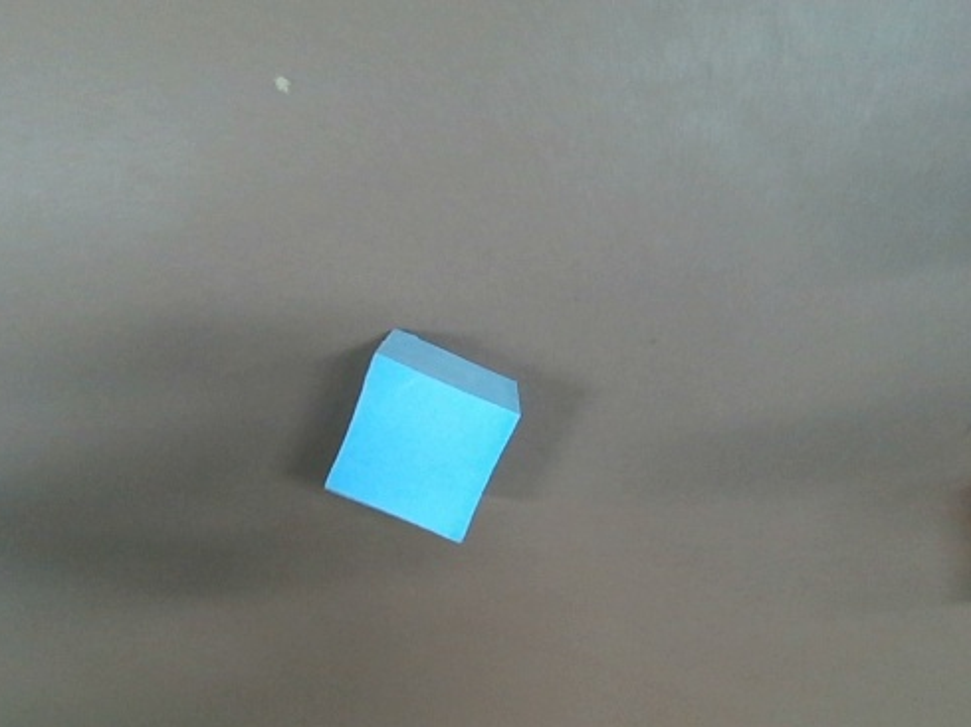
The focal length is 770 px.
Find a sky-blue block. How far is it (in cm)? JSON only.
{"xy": [436, 416], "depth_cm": 28.0}
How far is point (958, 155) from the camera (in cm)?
31.0
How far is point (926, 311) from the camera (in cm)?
33.2
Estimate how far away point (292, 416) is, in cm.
37.1
